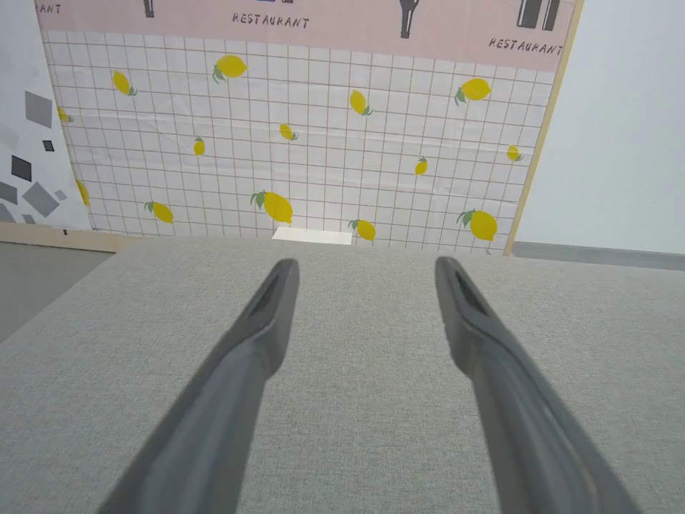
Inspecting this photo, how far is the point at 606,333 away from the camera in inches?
13.04

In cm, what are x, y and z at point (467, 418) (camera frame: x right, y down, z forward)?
(8.8, 11.4, 24.5)

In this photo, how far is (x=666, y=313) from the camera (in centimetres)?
36.9

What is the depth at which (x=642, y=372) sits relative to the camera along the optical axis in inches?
11.36

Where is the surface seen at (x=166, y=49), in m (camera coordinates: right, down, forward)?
(-0.410, -0.484, 0.789)

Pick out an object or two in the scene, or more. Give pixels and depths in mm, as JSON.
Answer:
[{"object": "plain pale wall", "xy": [668, 128], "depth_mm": 959}]

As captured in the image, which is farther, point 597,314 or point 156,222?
point 156,222

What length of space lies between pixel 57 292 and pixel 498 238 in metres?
1.205

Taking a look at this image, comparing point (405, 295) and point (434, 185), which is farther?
point (434, 185)

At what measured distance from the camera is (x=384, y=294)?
0.370 meters

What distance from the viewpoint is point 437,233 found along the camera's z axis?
98.5 cm

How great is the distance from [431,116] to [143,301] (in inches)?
29.44

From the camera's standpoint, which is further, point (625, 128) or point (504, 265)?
point (625, 128)

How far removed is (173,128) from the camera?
2.889ft

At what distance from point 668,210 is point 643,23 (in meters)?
0.600

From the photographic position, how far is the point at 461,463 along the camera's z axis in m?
0.220

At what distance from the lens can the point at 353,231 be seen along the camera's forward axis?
3.275ft

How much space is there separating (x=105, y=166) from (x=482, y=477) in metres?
1.098
